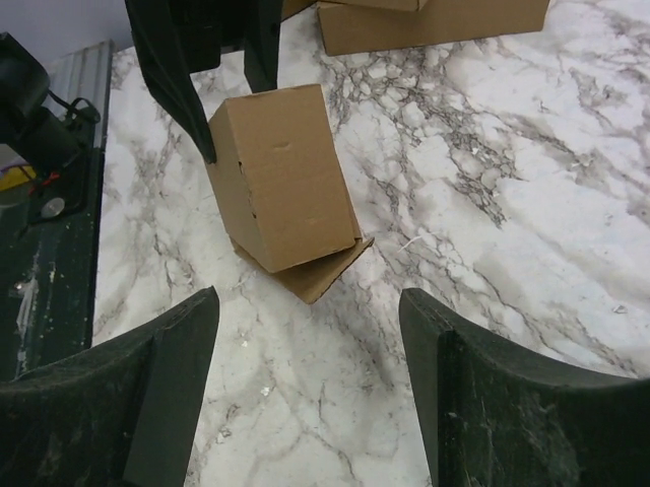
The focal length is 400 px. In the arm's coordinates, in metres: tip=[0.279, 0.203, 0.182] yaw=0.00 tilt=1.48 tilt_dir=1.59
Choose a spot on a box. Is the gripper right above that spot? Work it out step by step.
Box: pixel (352, 29)
Spot straight below the gripper: (359, 400)
Offset right in the image ≈ 0.021 m
Offset up in the image ≈ 0.424 m
Image right, in the arm's axes = (cos(yaw), sin(yaw)) = (cos(0.00), sin(0.00)) = (1.000, 0.000)
Image up, in the arm's axes = (-sin(yaw), cos(yaw)) = (0.000, 1.000)
Move = offset right * image right + offset up * image up = 0.021 * (1.000, 0.000) + 0.424 * (0.000, 1.000) = (0.021, 0.424) m
Target = tip + move = (0.279, 0.203) + (0.021, 0.424) = (0.300, 0.627) m
Distance to move = sqrt(0.021^2 + 0.424^2) = 0.425 m
Lined up (within 0.02 m)? 0.425 >= 0.02, so no
